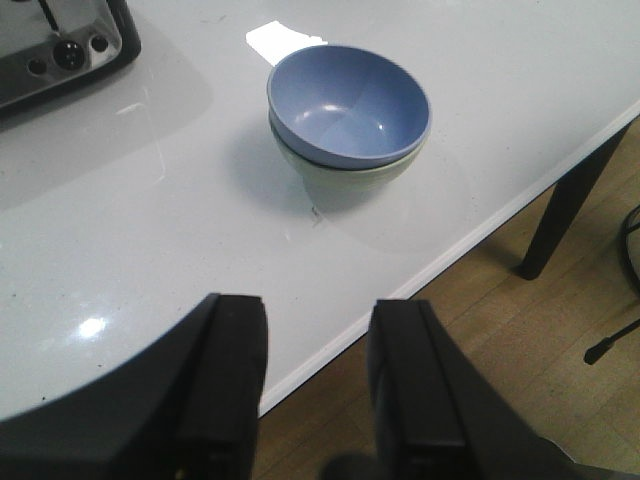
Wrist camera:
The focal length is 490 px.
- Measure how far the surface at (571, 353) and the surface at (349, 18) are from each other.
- 92.2 centimetres
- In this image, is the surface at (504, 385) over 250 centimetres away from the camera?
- nope
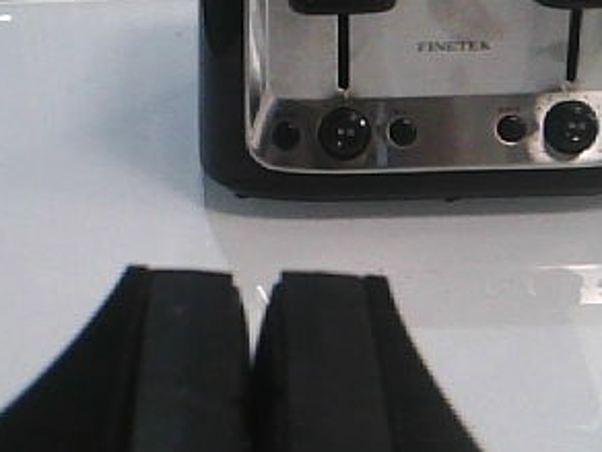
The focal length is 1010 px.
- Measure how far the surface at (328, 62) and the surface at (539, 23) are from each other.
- 10.6 centimetres
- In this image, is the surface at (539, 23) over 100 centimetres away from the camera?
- nope
